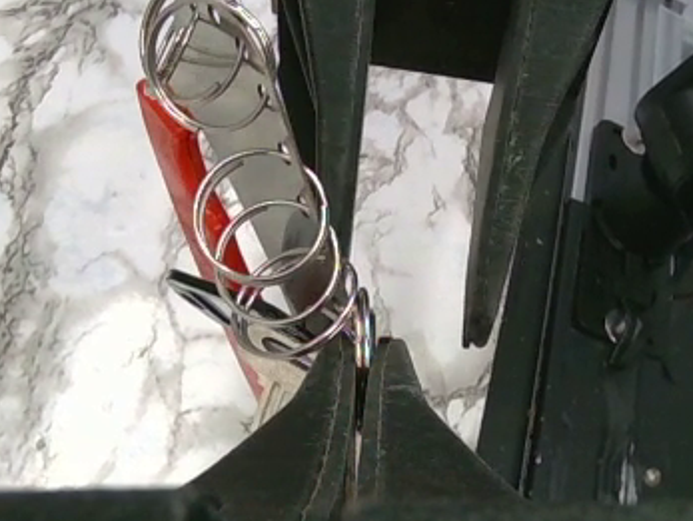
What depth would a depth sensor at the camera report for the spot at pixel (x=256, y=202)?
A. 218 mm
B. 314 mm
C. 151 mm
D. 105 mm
C. 151 mm
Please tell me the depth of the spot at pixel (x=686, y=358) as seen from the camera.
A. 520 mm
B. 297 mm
A. 520 mm
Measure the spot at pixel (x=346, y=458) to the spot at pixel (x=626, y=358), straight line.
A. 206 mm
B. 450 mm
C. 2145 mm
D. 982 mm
B. 450 mm
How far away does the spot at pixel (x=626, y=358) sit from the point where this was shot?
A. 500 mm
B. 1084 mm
A. 500 mm
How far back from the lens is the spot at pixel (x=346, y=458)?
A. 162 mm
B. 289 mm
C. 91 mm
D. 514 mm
C. 91 mm
